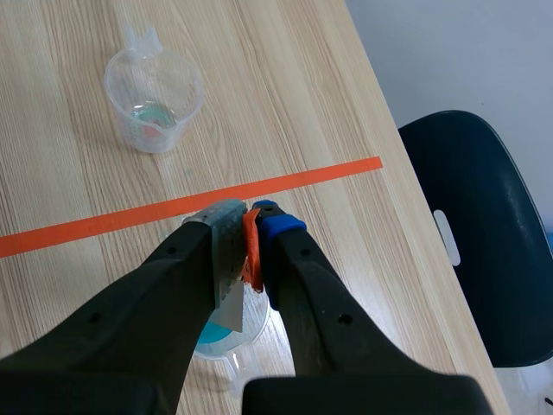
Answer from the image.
ok so point 286,75 and point 240,174, which one is further away from the camera in this shot
Format: JSON Answer: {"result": "point 286,75"}
Distance to point 422,233 exceeds distance to point 172,162 by how much? Measure in cm. Format: JSON Answer: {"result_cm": 13.6}
I need to know: is point 308,118 over 30 centimeters from the camera? Format: JSON Answer: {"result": true}
What's the camera depth reading for point 369,184? Measure in cm. Format: JSON Answer: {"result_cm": 53.0}
